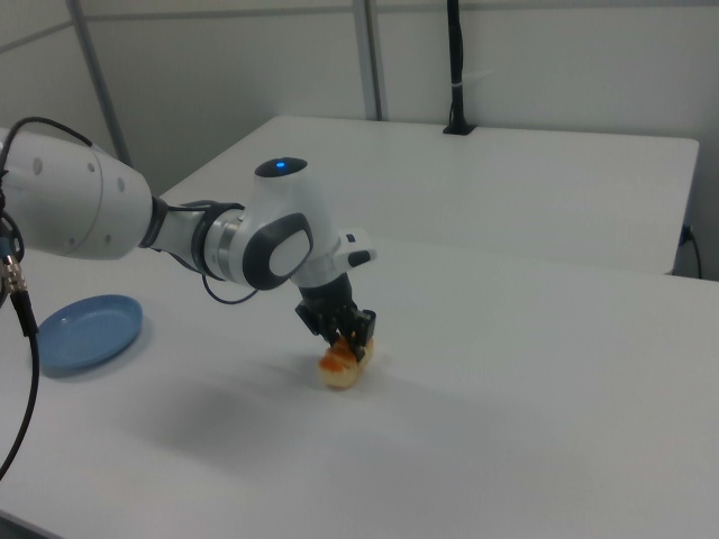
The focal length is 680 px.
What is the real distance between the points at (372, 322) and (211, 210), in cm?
29.2
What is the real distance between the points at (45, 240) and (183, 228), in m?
0.26
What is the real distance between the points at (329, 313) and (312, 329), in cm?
6.4
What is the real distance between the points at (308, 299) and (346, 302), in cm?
5.6
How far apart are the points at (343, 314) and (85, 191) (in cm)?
46.7
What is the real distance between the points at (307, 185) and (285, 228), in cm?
6.7
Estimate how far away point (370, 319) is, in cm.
100.1
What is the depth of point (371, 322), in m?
1.01
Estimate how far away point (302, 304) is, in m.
1.06
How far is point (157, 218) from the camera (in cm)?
83.4
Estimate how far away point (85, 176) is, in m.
0.63
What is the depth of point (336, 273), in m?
0.95
